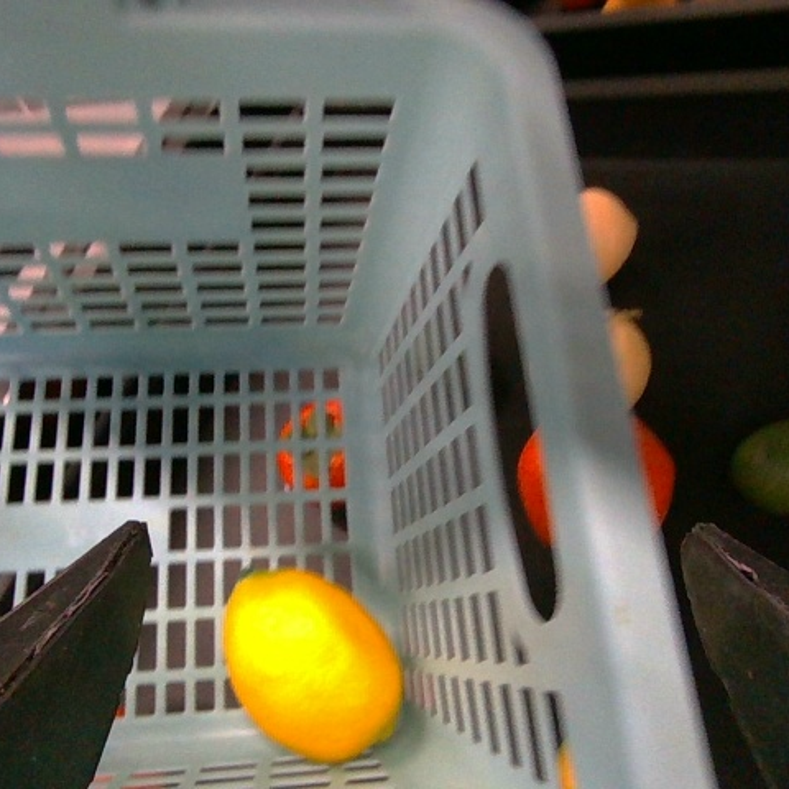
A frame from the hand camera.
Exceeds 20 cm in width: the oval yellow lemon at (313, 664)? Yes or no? No
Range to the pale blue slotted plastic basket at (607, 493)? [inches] Approximately 6.0 in.
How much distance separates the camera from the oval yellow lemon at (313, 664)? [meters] Around 0.265 m.
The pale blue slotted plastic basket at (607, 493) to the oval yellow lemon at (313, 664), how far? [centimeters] roughly 16.1 cm
